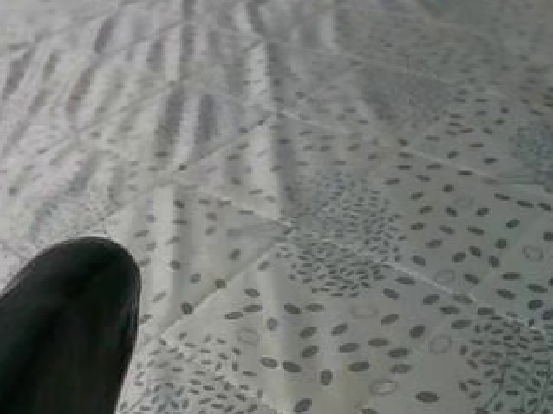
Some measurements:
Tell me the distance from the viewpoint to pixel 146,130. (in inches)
about 19.8 in
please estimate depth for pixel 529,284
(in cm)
about 32.5 cm
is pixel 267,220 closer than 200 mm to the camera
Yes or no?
no
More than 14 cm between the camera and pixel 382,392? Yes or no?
yes
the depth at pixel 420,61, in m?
about 0.543 m
